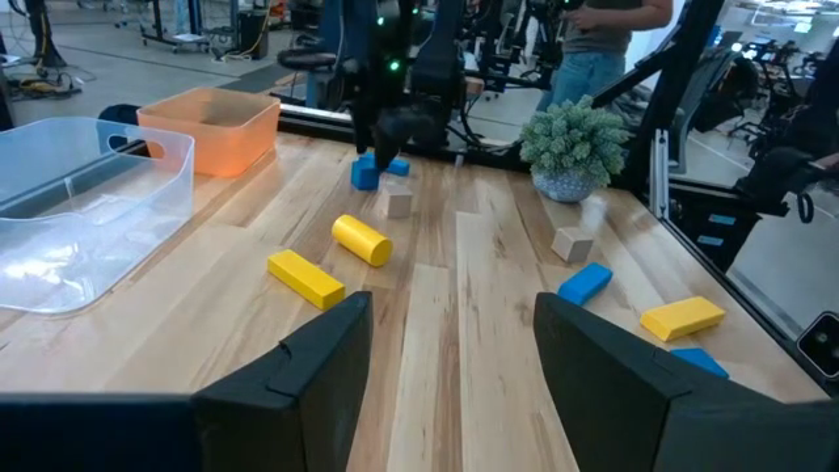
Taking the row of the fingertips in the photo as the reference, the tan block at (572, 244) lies above it.
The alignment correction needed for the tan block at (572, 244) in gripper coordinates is 16 cm right and 11 cm down.
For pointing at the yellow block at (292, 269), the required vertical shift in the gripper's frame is down.
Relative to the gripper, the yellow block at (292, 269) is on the left.
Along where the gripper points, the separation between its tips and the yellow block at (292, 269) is 24 cm.
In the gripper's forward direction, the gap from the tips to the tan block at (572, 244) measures 35 cm.
